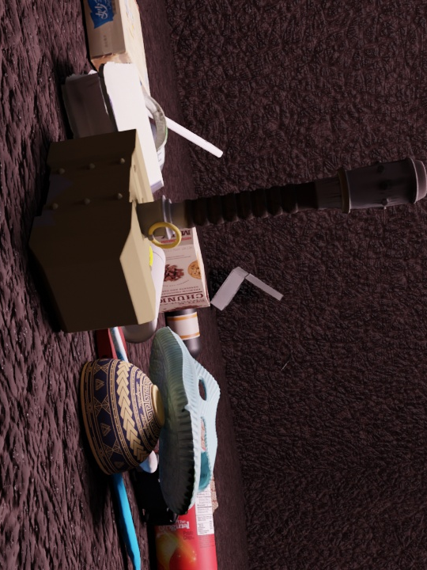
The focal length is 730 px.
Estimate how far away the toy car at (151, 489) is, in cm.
88.0
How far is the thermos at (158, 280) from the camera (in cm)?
96.8
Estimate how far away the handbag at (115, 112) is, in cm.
84.4
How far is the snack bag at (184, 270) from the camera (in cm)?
118.8
